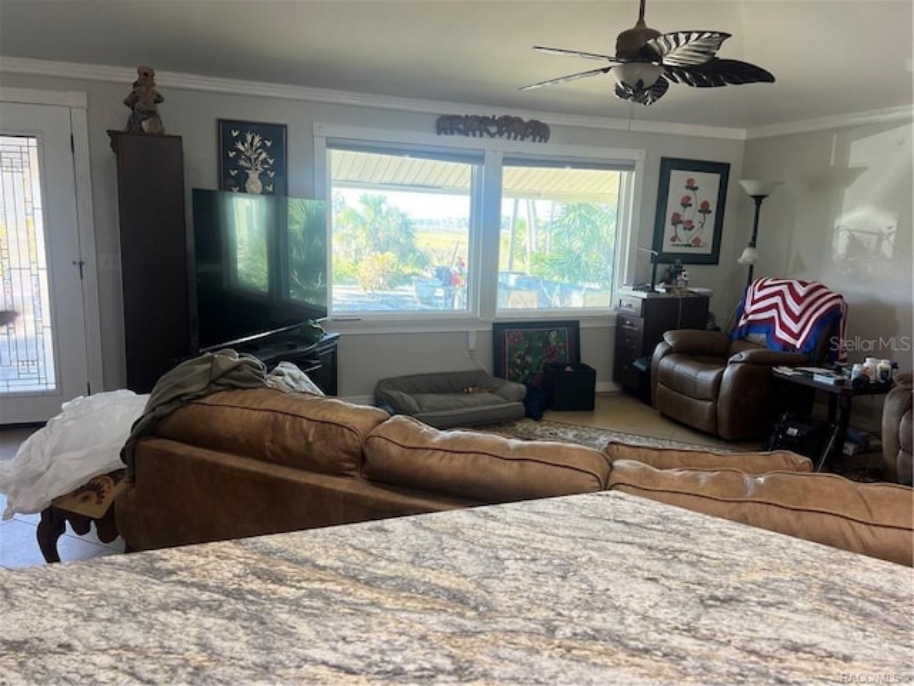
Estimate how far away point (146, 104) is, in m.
3.63
